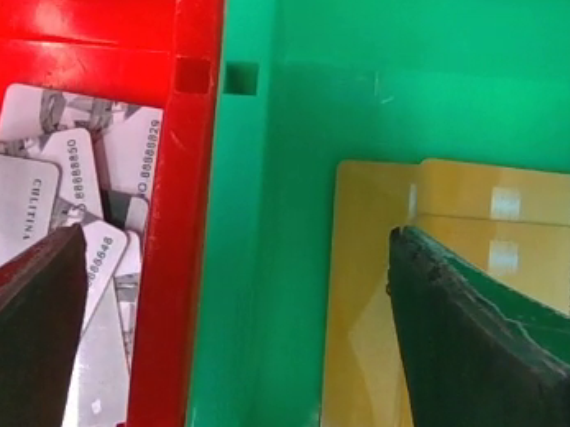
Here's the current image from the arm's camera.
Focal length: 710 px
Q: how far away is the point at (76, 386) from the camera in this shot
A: 7.9 inches
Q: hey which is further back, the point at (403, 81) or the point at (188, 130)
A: the point at (403, 81)
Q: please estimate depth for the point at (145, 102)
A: 8.5 inches
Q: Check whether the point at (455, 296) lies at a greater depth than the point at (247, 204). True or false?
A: false
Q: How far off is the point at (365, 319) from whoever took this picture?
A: 8.4 inches
